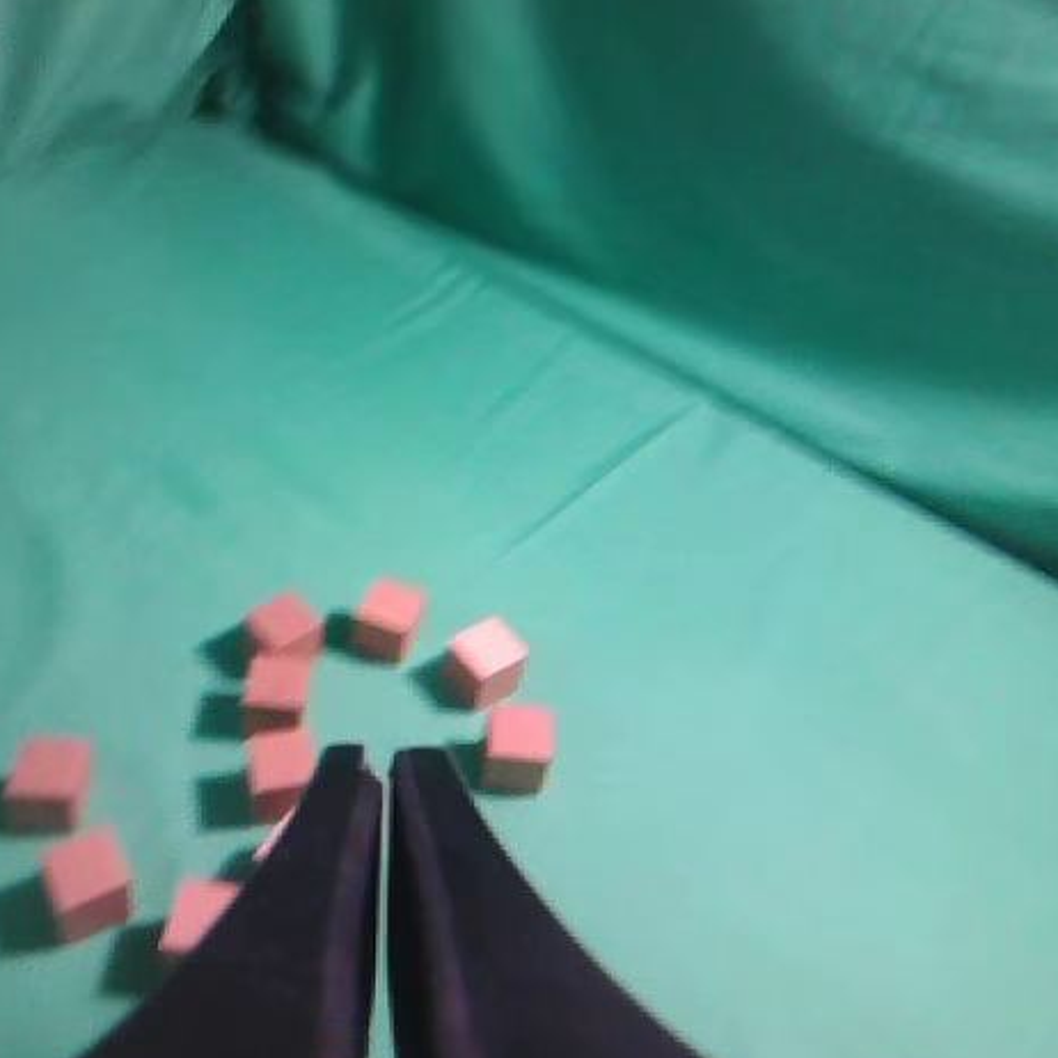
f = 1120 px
The breadth of the pinkish-red cube located at (486, 656) is about 4.4 cm.
The pinkish-red cube located at (486, 656) has a depth from the camera of 59.0 cm.
